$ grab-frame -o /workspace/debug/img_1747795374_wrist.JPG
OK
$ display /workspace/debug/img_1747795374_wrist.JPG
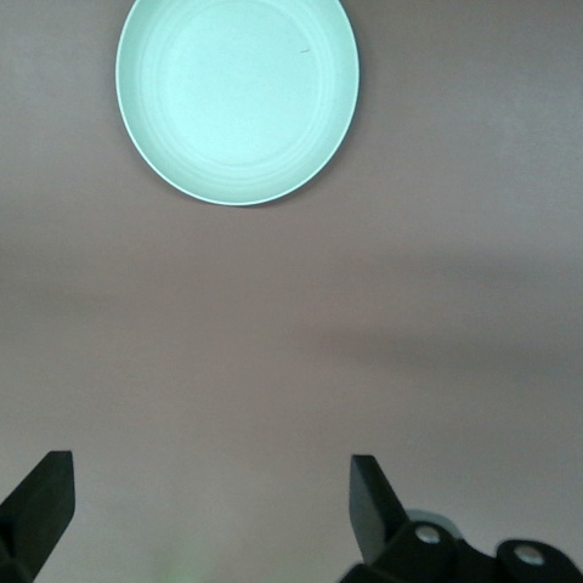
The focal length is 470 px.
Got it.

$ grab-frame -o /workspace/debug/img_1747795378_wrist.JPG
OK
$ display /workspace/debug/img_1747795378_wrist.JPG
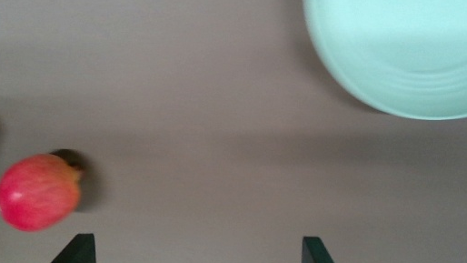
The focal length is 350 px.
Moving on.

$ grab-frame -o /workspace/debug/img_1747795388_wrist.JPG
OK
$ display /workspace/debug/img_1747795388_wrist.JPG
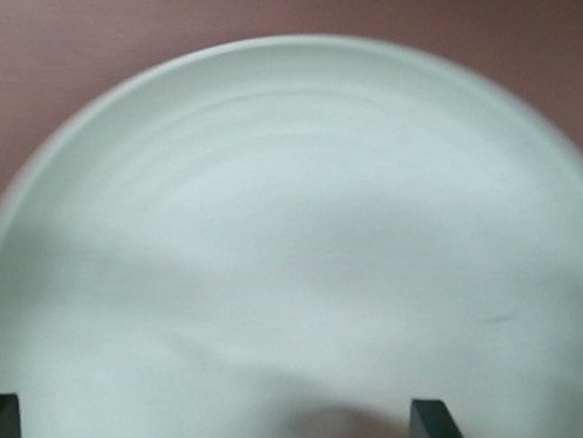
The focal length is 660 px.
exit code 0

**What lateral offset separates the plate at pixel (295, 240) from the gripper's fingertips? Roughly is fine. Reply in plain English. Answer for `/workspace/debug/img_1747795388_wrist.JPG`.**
The left/right displacement of the plate at pixel (295, 240) relative to the tool tip is 22 millimetres to the right.

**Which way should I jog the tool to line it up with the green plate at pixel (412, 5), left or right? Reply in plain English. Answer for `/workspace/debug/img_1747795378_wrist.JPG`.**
For alignment with the green plate at pixel (412, 5), the direction of travel is right.

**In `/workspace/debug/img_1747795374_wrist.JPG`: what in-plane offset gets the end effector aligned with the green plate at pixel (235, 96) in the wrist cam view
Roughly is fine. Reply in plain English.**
Lining up the fingers on the green plate at pixel (235, 96) means moving them 3 millimetres to the right and 216 millimetres up.

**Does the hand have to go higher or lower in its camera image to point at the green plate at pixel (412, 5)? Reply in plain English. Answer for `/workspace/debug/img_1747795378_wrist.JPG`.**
In the wrist camera frame, the gripper points at the green plate at pixel (412, 5) by going up.

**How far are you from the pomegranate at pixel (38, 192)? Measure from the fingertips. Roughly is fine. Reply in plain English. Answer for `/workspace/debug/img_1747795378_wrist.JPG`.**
The distance from the fingertips to the pomegranate at pixel (38, 192) is 243 millimetres.

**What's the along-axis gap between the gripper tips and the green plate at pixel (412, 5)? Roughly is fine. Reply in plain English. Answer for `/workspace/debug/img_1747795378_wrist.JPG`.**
Looking down the gripper's axis, the fingertips are behind the green plate at pixel (412, 5) by 150 millimetres.

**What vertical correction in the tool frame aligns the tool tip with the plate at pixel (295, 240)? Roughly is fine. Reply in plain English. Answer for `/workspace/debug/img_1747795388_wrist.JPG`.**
Looking through the wrist camera, the vertical separation between the gripper's forward line and the plate at pixel (295, 240) is 27 millimetres up.

